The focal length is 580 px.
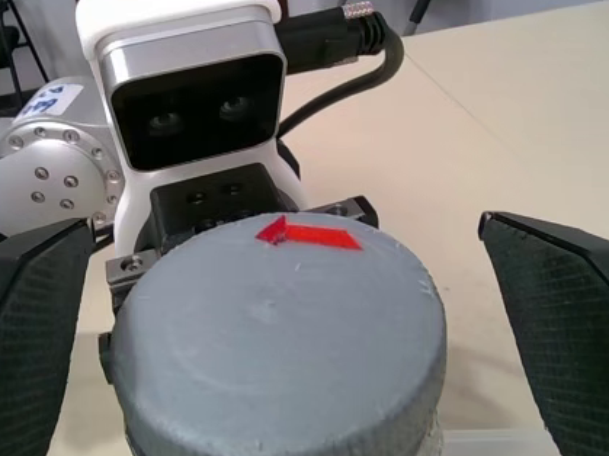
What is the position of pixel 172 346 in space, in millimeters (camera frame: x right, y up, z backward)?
(-19, -17, -81)

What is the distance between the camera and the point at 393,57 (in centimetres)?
17.4

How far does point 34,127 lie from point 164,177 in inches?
3.50

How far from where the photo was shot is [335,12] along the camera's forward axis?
0.151m

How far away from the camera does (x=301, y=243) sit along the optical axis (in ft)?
0.311

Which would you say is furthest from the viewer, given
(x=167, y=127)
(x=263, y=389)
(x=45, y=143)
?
(x=45, y=143)

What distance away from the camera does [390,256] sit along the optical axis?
0.092 meters

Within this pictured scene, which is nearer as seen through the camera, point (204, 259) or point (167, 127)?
point (204, 259)

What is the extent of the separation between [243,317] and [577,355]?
45 mm

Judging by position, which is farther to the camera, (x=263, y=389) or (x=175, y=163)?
(x=175, y=163)

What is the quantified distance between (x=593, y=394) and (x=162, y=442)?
5.6 centimetres

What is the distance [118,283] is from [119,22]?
0.210 ft

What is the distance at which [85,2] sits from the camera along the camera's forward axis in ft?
0.402

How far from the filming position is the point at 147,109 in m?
0.129

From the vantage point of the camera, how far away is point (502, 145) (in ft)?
1.601

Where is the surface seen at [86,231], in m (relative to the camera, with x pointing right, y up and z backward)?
(-0.036, -0.001, -0.093)

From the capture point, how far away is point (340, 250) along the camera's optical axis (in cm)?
9.3

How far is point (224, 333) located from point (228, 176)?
8.6cm

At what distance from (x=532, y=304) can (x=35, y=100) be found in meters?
0.211

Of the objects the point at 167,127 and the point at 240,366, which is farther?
the point at 167,127

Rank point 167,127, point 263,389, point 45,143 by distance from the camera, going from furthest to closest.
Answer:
point 45,143
point 167,127
point 263,389

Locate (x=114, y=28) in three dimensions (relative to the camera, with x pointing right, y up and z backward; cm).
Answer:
(-4.2, 4.4, -12.0)

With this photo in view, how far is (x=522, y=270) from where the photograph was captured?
95 millimetres
